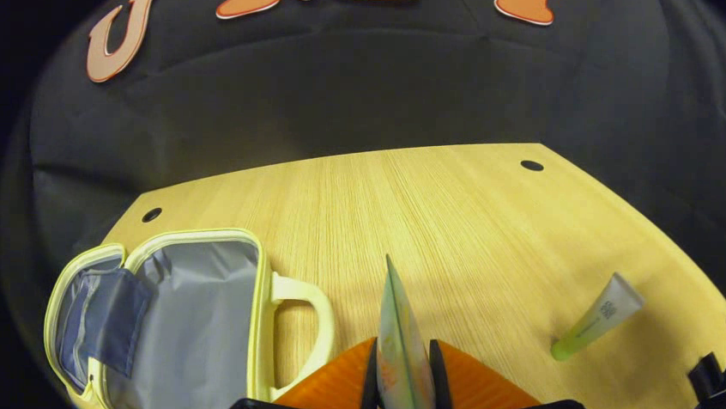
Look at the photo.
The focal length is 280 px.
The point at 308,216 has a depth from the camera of 0.419 m.
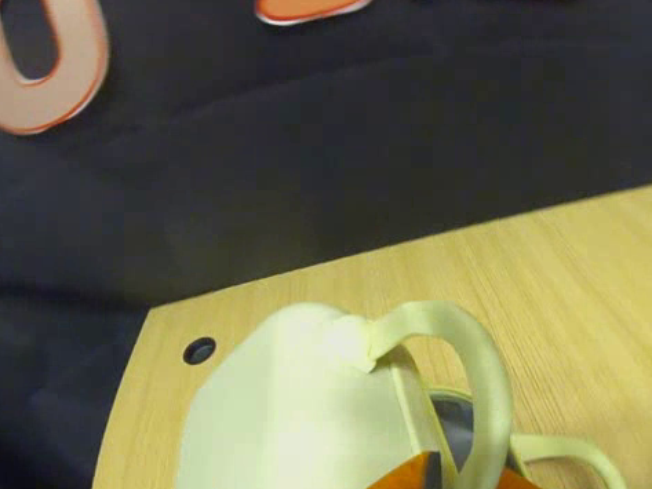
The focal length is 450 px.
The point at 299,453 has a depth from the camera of 0.137 m.
